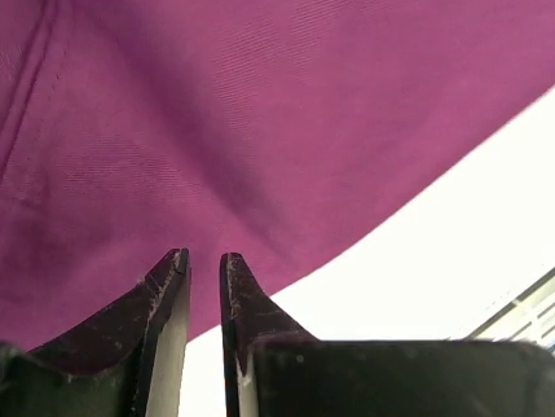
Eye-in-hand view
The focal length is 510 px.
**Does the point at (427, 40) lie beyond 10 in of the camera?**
no

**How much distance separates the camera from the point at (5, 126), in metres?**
0.143 m

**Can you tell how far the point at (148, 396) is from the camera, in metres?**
0.077 m

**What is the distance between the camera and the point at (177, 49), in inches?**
6.0 in

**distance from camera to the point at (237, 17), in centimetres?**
15.8 cm

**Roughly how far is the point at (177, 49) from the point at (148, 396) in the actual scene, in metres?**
0.108 m

